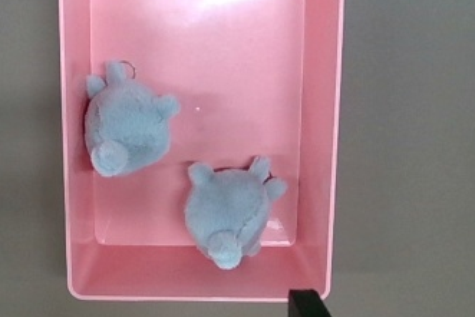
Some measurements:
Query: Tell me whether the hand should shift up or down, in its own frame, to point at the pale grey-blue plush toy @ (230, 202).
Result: Go down.
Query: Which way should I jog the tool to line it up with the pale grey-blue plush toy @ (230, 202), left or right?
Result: Right, that's it.
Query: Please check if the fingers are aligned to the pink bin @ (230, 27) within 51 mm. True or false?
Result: False
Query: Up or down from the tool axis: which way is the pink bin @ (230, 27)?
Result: Move up.
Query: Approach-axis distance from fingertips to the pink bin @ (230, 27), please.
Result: 416 mm or so.
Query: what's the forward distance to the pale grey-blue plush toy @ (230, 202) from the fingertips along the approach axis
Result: About 359 mm.
